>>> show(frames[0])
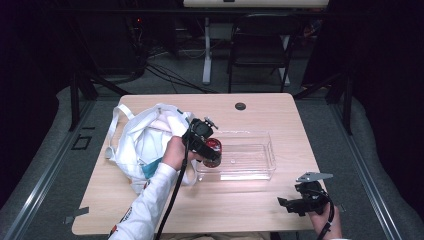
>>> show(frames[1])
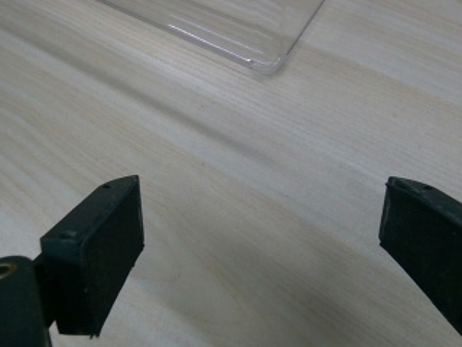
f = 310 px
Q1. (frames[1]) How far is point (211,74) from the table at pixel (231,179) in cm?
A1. ~5.9 centimetres

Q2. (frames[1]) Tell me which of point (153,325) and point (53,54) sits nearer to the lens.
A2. Point (153,325)

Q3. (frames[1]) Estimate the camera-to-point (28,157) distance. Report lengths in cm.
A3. ~15.9 centimetres

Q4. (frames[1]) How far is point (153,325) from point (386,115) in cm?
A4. ~13.7 centimetres

